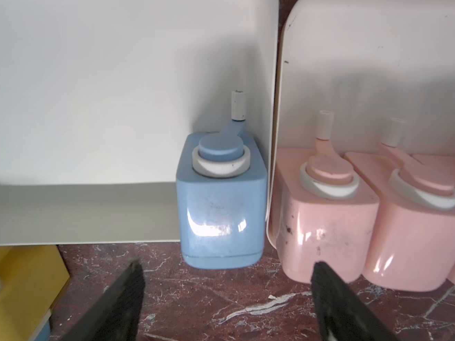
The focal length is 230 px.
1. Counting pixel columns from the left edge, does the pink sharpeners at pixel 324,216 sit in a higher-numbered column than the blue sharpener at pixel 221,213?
yes
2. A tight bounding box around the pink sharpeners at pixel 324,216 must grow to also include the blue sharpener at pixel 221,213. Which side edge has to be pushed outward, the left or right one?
left
